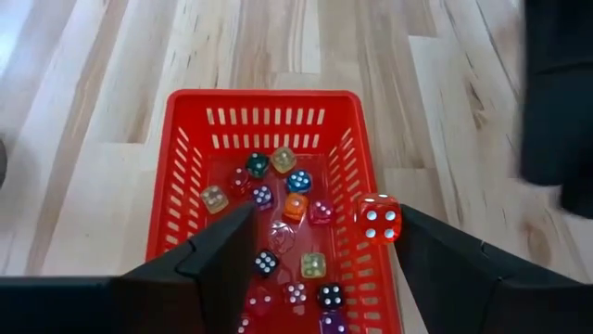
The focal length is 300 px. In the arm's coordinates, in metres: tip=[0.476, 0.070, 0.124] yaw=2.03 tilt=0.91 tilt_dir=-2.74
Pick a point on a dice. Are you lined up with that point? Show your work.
Dice: at (379, 218)
Spot straight below the gripper: (305, 277)
Offset right in the picture ≈ 0.015 m
Offset up in the picture ≈ -0.003 m
Picture right, in the arm's axes = (cos(yaw), sin(yaw)) = (cos(2.03), sin(2.03)) = (-0.443, 0.896)
Picture up, in the arm's axes = (-sin(yaw), cos(yaw)) = (-0.896, -0.443)
Move = offset right * picture right + offset up * picture up = 0.015 * (-0.443, 0.896) + (-0.003) * (-0.896, -0.443) = (-0.004, 0.015) m
Goal = tip + move = (0.476, 0.070) + (-0.004, 0.015) = (0.472, 0.085) m
Distance to move = sqrt((-0.004)^2 + 0.015^2) = 0.016 m
Lined up (within 0.02 m)? 0.016 < 0.02, so yes
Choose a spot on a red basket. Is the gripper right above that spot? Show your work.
Red basket: at (269, 139)
Spot straight below the gripper: (305, 277)
Offset right in the picture ≈ -0.027 m
Offset up in the picture ≈ 0.088 m
Picture right, in the arm's axes = (cos(yaw), sin(yaw)) = (cos(2.03), sin(2.03)) = (-0.443, 0.896)
Picture up, in the arm's axes = (-sin(yaw), cos(yaw)) = (-0.896, -0.443)
Move = offset right * picture right + offset up * picture up = -0.027 * (-0.443, 0.896) + 0.088 * (-0.896, -0.443) = (-0.067, -0.063) m
Goal = tip + move = (0.476, 0.070) + (-0.067, -0.063) = (0.409, 0.007) m
Distance to move = sqrt((-0.067)^2 + (-0.063)^2) = 0.092 m
Lined up (within 0.02 m)? 0.092 >= 0.02, so no
